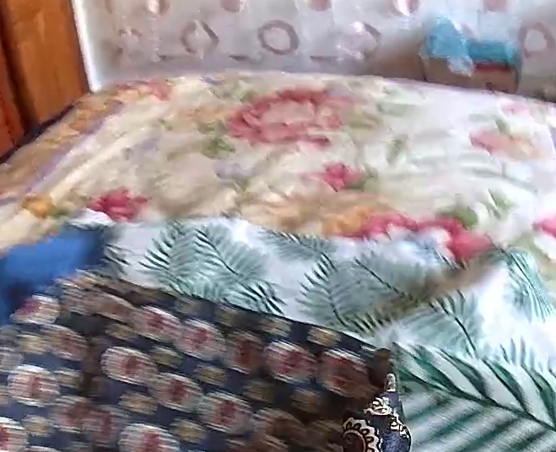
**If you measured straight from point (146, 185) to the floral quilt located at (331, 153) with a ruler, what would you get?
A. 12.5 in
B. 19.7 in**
A

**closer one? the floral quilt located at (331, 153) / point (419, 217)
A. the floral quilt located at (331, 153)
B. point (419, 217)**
B

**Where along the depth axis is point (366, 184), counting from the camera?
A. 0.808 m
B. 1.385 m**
A

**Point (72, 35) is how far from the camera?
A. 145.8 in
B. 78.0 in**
B

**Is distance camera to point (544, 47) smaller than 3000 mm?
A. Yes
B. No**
A

